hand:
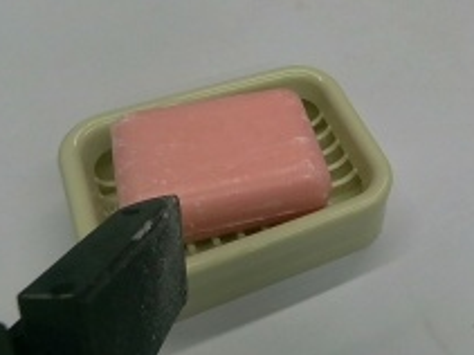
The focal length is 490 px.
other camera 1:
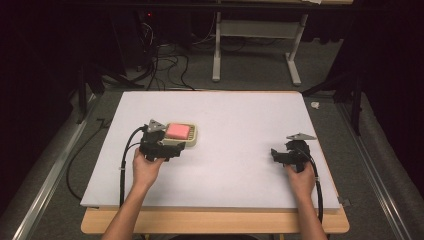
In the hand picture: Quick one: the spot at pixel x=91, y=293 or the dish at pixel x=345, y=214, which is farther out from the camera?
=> the dish at pixel x=345, y=214
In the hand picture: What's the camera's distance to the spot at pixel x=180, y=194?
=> 177 mm
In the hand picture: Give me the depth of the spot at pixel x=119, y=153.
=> 188 mm
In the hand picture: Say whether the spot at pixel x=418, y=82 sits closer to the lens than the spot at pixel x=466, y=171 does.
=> no
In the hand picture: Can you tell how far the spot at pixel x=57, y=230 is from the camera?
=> 224 mm
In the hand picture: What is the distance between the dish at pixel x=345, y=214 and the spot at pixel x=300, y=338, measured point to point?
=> 52 mm
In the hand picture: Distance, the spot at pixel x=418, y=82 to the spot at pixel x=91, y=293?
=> 243 mm
